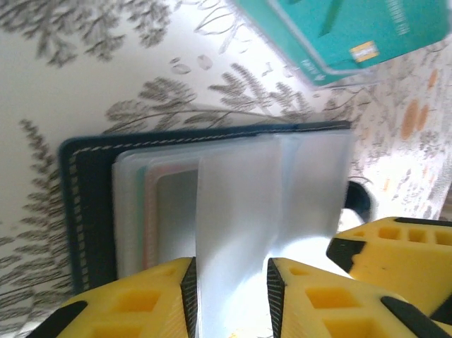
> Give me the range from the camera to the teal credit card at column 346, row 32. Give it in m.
0.106 metres
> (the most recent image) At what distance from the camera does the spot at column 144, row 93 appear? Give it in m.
0.086 metres
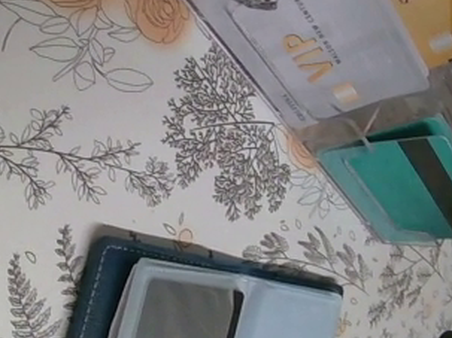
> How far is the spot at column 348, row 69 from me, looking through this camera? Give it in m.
0.237 metres
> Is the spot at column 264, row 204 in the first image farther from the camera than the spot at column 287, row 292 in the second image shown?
nope
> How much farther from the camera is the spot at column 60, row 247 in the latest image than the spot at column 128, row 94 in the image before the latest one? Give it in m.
0.108 metres
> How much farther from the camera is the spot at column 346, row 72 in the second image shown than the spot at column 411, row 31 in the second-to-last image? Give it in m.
0.135 metres
